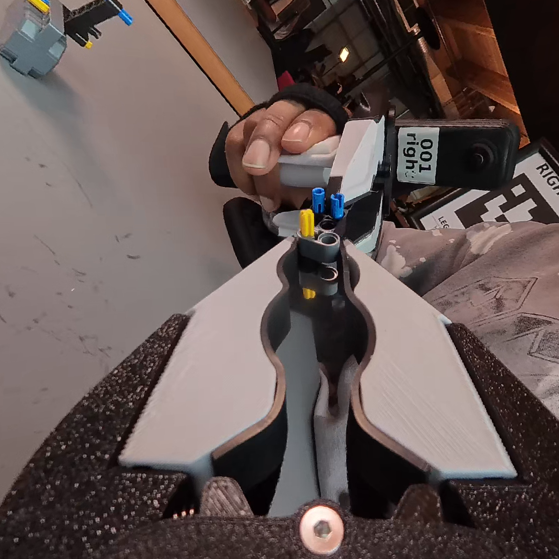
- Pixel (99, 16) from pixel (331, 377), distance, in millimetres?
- 334 mm
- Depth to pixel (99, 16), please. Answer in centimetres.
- 23.5 cm
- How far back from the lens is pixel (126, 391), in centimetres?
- 7.9 cm
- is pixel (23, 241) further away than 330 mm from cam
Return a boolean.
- false
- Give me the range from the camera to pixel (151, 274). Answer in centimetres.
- 25.0 cm
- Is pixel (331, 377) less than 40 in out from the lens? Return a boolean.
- true
